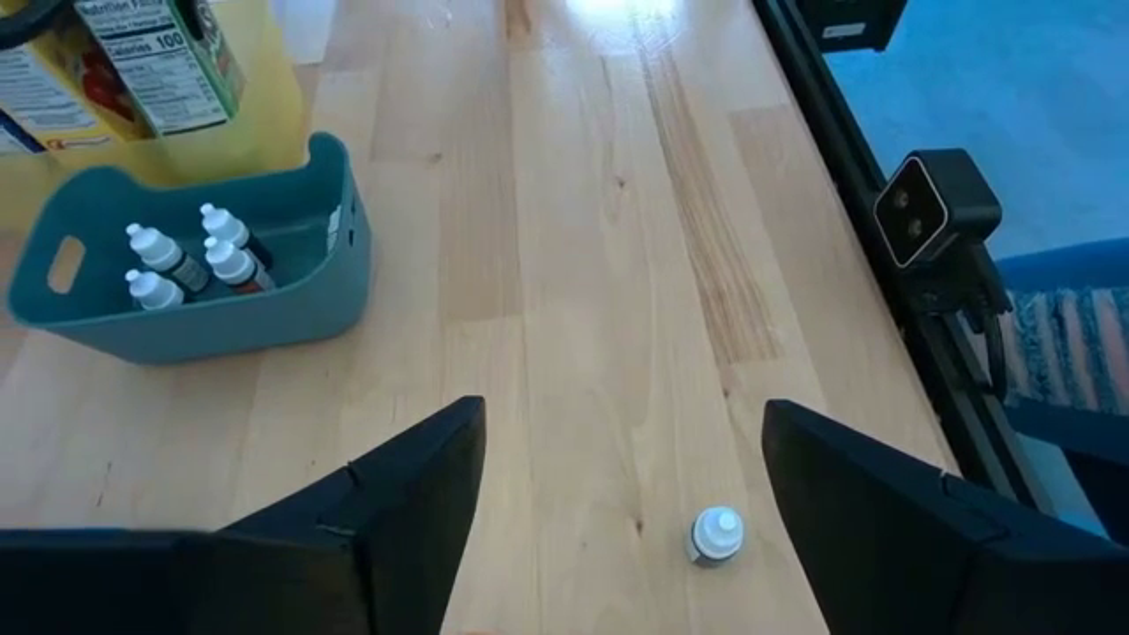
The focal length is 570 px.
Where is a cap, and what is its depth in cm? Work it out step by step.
Position in the image: (718, 528)
Endpoints: (717, 507), (717, 558)
Size in the image = 558 - 507 = 51 px
True size ≈ 1.9 cm
Distance from the camera = focal length × true size / size in the image = 570 × 1.9 / 51 = 21.2 cm
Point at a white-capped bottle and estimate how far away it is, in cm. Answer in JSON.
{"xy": [154, 291], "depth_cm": 27.7}
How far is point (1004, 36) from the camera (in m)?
1.679
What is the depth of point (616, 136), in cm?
36.9
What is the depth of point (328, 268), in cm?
26.0
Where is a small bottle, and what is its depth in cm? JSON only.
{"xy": [159, 249], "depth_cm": 29.4}
